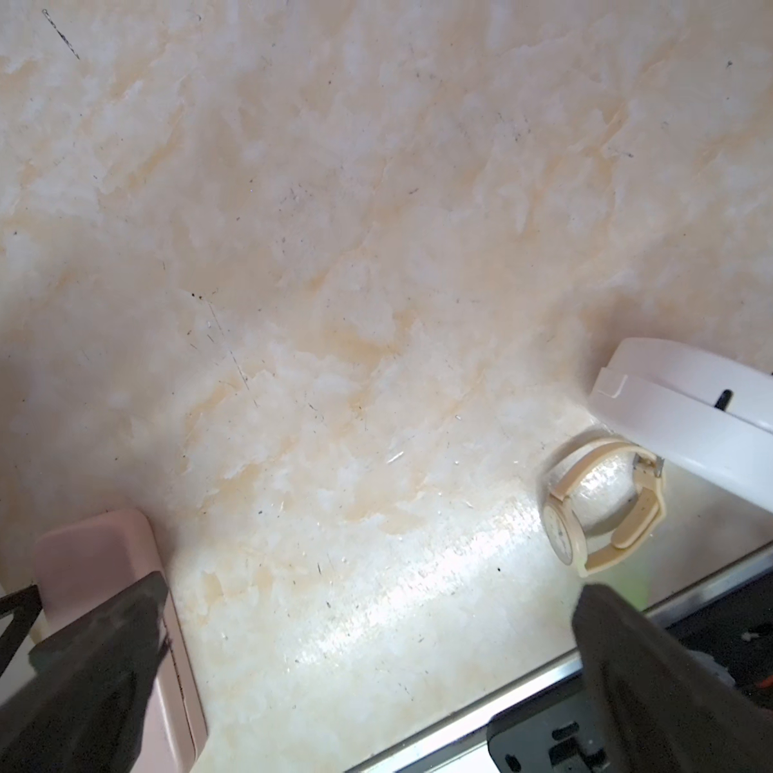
Please report the left/right offset of the pink case at 100,554 from the gripper. (Unit: mm) No need to be exact.
167 millimetres left
Compute the distance along the gripper's forward axis from the finger tips to the pink case at 100,554. (Unit: mm) No need to be exact.
About 133 millimetres
